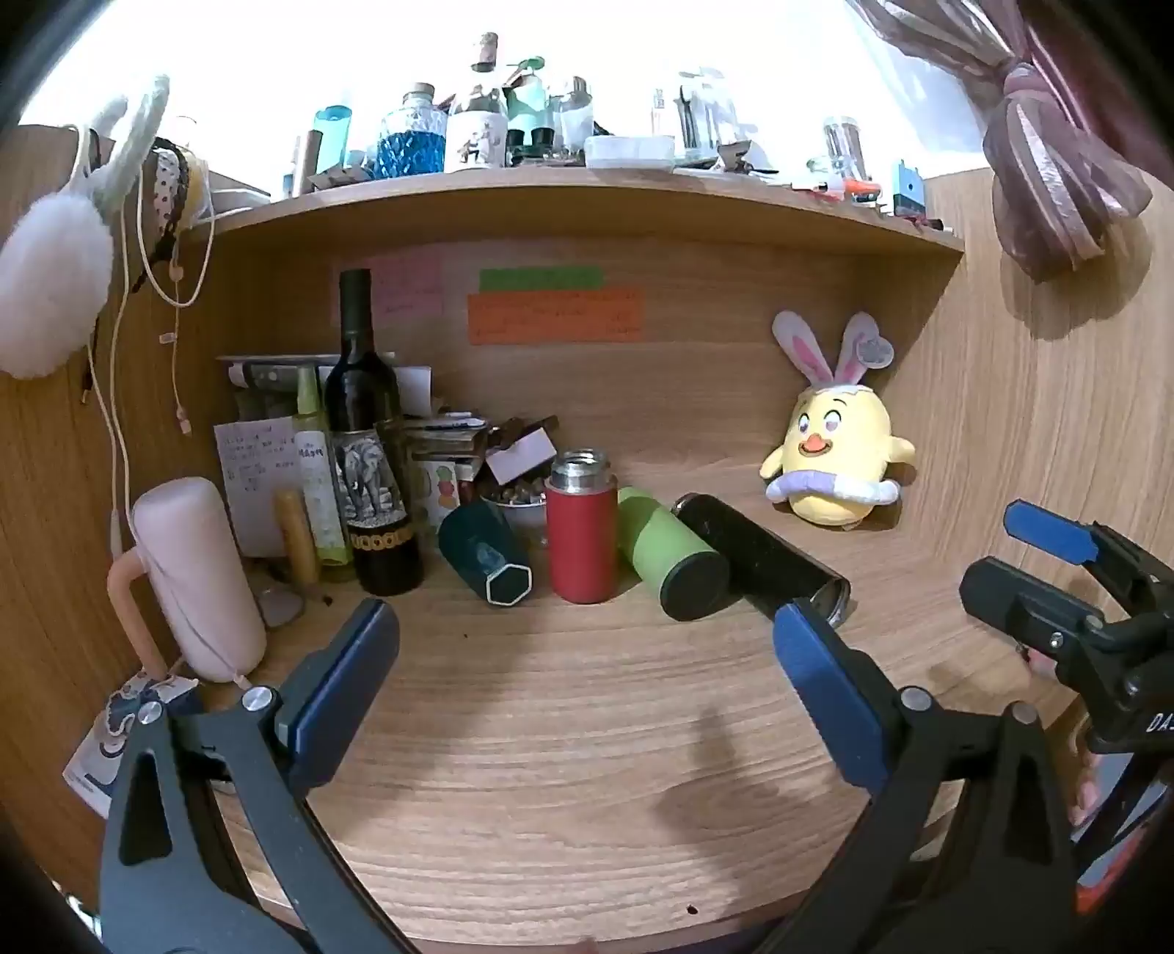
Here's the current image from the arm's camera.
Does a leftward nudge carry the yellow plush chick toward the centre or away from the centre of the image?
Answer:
toward the centre
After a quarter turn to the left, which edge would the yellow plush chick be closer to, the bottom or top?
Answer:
top
